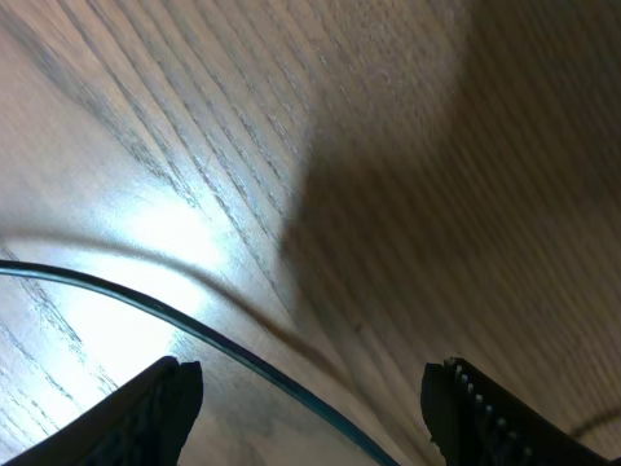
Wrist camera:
camera depth of the spot at (610, 313)	14.8 centimeters
the spot at (422, 100) distance from viewpoint	13.2 centimeters
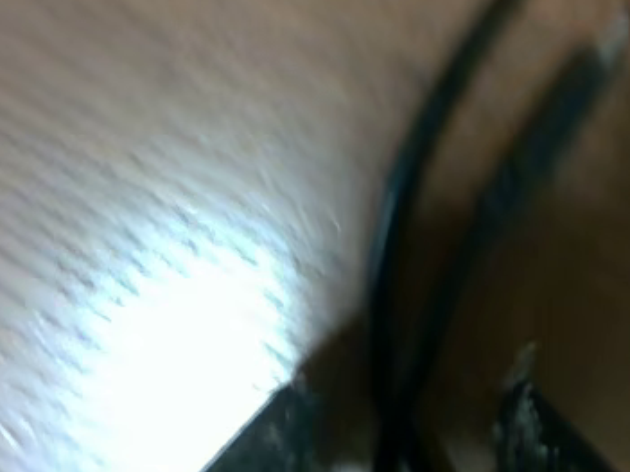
camera depth of the spot at (469, 167)	8.6 centimeters
the spot at (415, 2) distance from viewpoint	8.3 centimeters
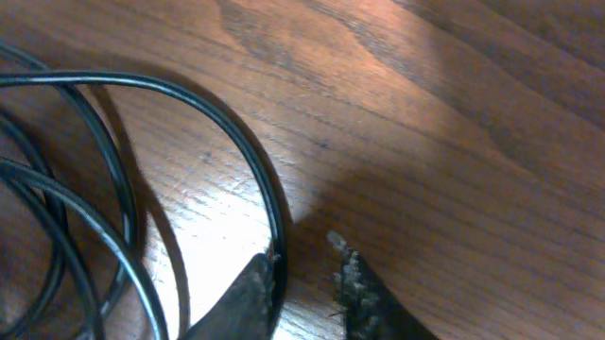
camera depth of the spot at (407, 176)	9.5 centimeters
the spot at (207, 117) distance from viewpoint	10.1 centimeters
